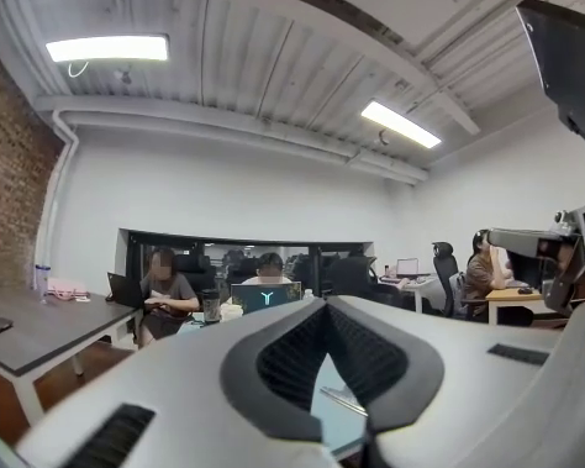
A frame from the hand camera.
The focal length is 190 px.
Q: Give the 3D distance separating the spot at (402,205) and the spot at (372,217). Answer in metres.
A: approximately 0.71 m
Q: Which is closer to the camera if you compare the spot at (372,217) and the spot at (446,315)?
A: the spot at (446,315)
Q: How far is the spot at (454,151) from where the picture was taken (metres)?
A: approximately 2.09 m
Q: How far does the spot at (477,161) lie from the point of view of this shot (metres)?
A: approximately 1.79 m
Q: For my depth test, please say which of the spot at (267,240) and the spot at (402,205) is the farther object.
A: the spot at (402,205)
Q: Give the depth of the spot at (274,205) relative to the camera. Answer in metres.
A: approximately 2.40 m
